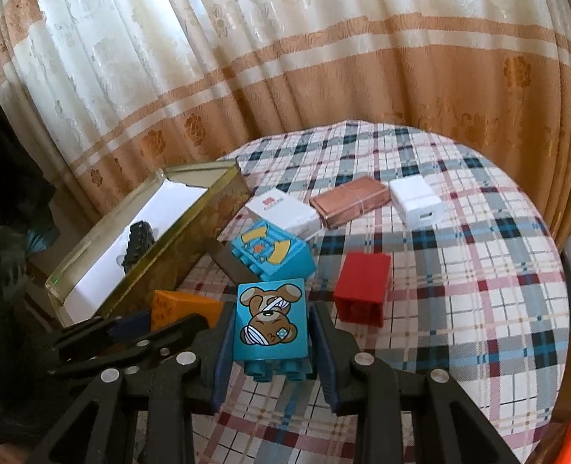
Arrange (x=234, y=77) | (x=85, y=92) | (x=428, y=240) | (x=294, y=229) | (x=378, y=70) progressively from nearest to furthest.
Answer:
1. (x=428, y=240)
2. (x=294, y=229)
3. (x=378, y=70)
4. (x=234, y=77)
5. (x=85, y=92)

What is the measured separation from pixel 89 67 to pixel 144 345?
83.4 centimetres

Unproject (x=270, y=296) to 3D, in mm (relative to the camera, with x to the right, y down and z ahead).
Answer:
(-6, 28, 109)

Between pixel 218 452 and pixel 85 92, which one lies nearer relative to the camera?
pixel 218 452

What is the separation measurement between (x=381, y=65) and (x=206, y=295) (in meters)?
0.432

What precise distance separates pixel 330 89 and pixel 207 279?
0.395 m

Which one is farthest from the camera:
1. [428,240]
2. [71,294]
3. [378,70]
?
[378,70]

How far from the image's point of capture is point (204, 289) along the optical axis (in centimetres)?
23.6

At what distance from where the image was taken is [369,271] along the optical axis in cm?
15.6

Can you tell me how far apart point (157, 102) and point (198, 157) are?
24.2 centimetres

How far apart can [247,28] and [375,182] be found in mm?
399

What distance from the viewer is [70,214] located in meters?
0.984

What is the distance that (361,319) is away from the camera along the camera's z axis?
156 millimetres

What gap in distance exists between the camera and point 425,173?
253mm

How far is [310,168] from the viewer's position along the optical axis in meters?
0.346

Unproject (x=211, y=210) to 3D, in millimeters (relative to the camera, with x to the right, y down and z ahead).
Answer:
(-83, -24, 282)

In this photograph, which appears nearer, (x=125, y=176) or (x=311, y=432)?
(x=311, y=432)

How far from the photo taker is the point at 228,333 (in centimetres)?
9.1

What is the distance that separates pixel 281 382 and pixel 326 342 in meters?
0.085

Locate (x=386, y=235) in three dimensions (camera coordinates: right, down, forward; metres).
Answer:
(0.088, 0.002, 0.213)

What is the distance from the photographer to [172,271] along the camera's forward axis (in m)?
0.241

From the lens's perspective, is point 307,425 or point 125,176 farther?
point 125,176

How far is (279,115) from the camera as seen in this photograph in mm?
506
